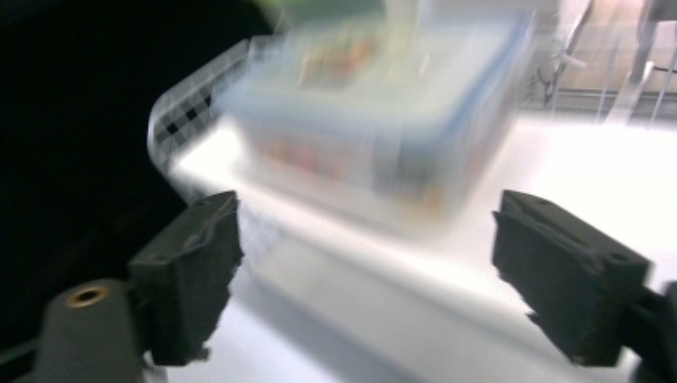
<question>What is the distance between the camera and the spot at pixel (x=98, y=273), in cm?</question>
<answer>The distance from the camera to the spot at pixel (x=98, y=273) is 118.3 centimeters.</answer>
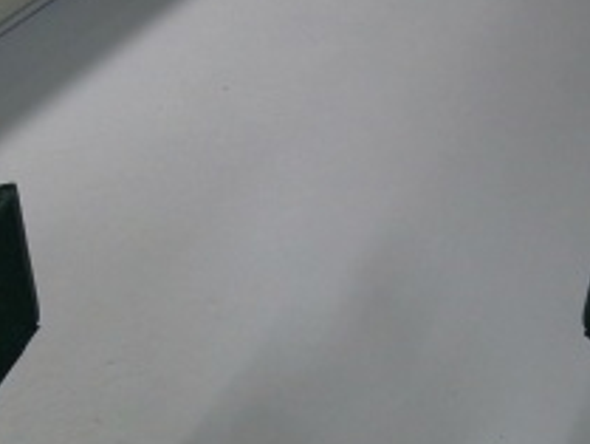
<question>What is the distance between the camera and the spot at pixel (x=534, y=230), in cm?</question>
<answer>The distance from the camera to the spot at pixel (x=534, y=230) is 18.0 centimeters.</answer>
